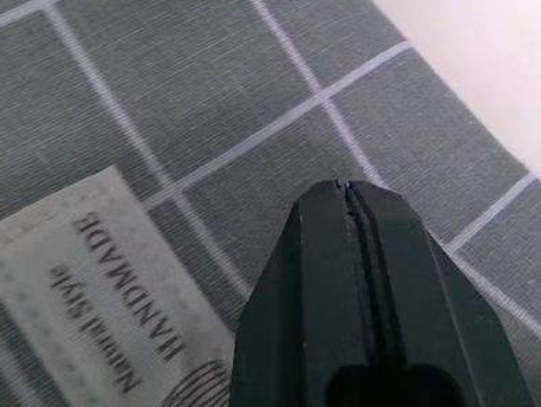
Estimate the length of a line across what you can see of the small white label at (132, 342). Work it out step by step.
Actual span ≈ 2.5 cm
Opposite edges: (62, 390), (202, 295)
Apparent span = √((202 − 62)² + (390 − 295)²) = 169 px
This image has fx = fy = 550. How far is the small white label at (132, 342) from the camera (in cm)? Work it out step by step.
Distance = focal length × actual span / apparent span = 550 × 2.5 / 169 = 8.1 cm
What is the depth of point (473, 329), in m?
0.07
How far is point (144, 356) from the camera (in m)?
0.09
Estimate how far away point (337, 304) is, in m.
0.06
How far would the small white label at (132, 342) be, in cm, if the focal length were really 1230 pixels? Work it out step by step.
Distance = focal length × actual span / apparent span = 1230 × 2.5 / 169 = 18.2 cm
